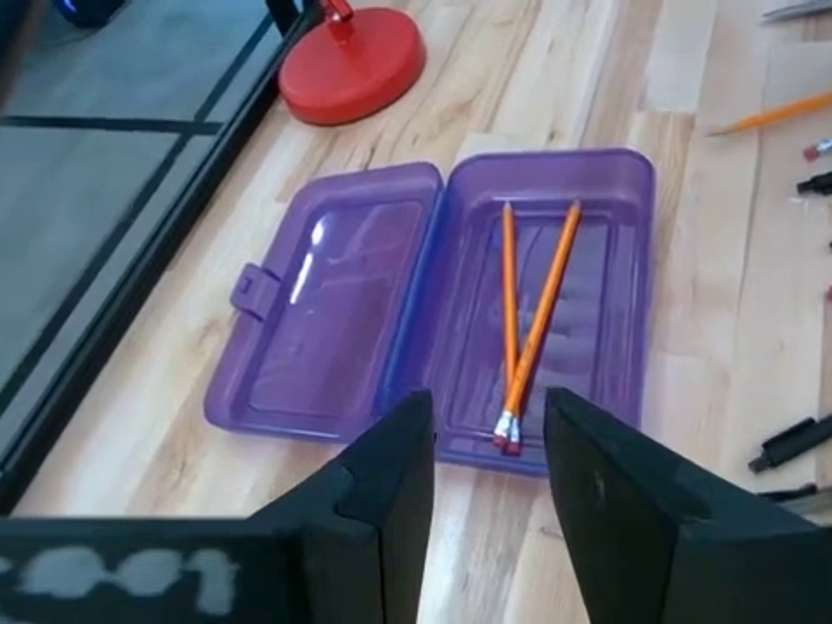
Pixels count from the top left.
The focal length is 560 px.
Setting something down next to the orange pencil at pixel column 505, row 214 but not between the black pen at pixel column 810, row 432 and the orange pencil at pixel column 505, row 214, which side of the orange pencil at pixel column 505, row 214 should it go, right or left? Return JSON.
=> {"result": "left"}
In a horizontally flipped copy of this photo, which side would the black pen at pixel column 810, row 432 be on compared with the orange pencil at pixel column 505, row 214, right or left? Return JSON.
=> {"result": "left"}
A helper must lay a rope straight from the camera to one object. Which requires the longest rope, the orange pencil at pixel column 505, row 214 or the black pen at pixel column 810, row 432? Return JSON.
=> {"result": "the orange pencil"}
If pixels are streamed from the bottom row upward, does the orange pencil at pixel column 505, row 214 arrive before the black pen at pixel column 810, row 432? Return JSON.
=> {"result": "no"}
